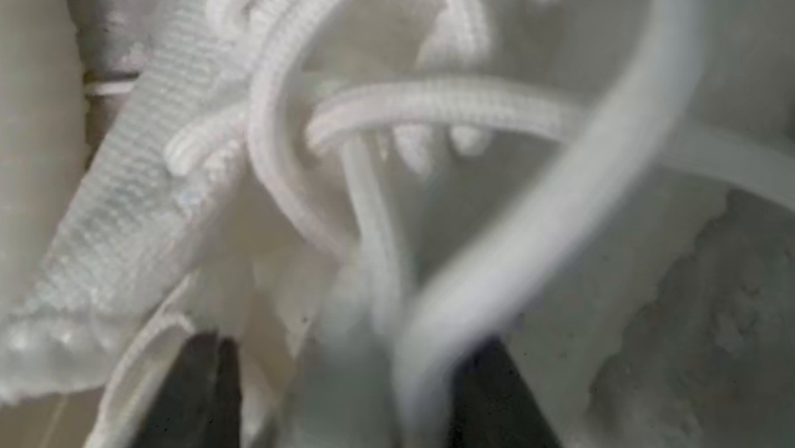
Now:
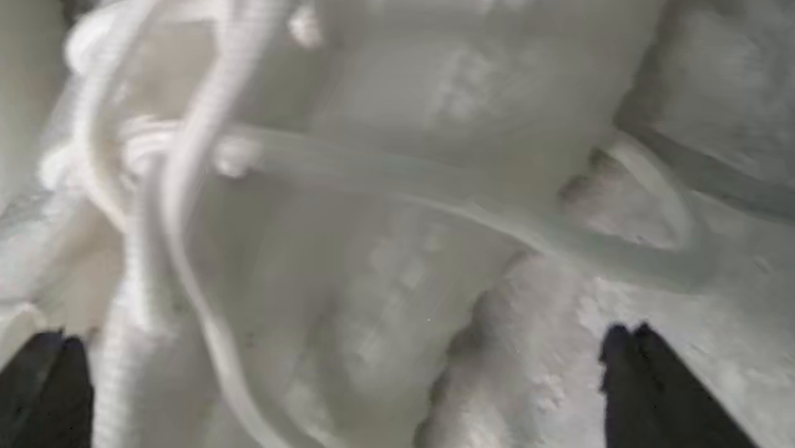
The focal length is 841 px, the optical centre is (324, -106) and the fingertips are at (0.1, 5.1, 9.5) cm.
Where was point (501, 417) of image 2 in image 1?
out of view
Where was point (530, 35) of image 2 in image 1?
[737, 13]
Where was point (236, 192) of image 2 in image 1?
[461, 176]
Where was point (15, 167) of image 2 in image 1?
[12, 150]
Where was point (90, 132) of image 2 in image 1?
[274, 96]
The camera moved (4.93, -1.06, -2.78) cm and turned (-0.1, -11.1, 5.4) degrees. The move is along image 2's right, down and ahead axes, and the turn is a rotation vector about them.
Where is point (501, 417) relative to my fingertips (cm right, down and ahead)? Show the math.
Same point in image 1: out of view, so can't triangulate
Estimated depth ≈ 15.5 cm
Right of the camera ≈ 3.3 cm
Down from the camera ≈ 9.0 cm
From the fingertips = (right, down, depth) − fingertips = (3.3, 9.0, 15.5) − (0.1, 5.1, 9.5) = (3.2, 3.9, 6.0) cm
Would closing now pinch that exact spot? no
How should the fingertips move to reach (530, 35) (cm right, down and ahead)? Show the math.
Same point in image 1: (737, 13)
Lens distortion: small
Corrected for the turn = (737, 13) rotated by (0.1, 11.1, -5.4) degrees = (974, -26)
Shift in x = 974 − 530 = 444 px
Pixels from centre = 974 − 324 = 650 px
Depth = (focal length × move right − pixels from centre × move ahead) ÷ shift = (841 × 4.93 − 650 × (-2.78)) ÷ 444 = (4146.13 − (-1807)) ÷ 444 = 5953.13 ÷ 444 = 13.4 cm
Right of the camera = (x − centre x) × depth ÷ focal length = (530 − 324) × 13.4 ÷ 841 = 3.3 cm
Down from the camera = (y − centre y) × depth ÷ focal length = (35 − (-106)) × 13.4 ÷ 841 = 2.2 cm
From the fingertips = (right, down, depth) − fingertips = (3.3, 2.2, 13.4) − (0.1, 5.1, 9.5) = (3.2, -2.9, 3.9) cm
Would closing now pinch that exact spot? no
